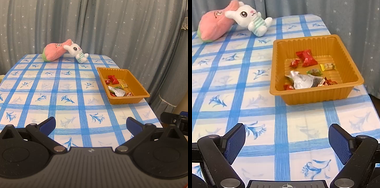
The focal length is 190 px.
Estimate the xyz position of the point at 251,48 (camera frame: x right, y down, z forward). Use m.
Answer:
(-0.136, -0.176, 0.732)

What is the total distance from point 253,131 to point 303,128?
11.2cm

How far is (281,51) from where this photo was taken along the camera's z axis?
24.50 inches

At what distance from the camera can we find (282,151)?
38.2 cm

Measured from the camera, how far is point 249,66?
0.635 metres

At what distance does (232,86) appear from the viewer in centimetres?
56.5

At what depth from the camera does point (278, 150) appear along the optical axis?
0.386 metres

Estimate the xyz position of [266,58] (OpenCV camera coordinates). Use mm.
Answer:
(-67, -123, 662)

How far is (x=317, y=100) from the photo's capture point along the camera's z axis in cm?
46.8

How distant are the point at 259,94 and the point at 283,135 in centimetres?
15.5

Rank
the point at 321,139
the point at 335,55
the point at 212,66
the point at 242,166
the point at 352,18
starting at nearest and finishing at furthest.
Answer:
the point at 242,166
the point at 321,139
the point at 335,55
the point at 212,66
the point at 352,18

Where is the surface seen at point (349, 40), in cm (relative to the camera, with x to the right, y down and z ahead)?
(38.7, -31.9, 110.2)

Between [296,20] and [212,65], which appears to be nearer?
[212,65]

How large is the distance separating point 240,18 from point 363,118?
600 millimetres

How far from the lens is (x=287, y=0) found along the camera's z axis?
919 millimetres

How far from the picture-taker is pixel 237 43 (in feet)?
2.553

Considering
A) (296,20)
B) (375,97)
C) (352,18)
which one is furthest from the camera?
(375,97)

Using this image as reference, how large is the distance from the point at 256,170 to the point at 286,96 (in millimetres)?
178

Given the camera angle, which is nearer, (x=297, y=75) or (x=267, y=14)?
(x=297, y=75)

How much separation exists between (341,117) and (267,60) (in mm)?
338

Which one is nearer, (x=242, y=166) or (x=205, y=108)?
(x=242, y=166)

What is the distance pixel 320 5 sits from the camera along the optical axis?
99.6 cm

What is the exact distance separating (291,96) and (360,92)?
0.183 m
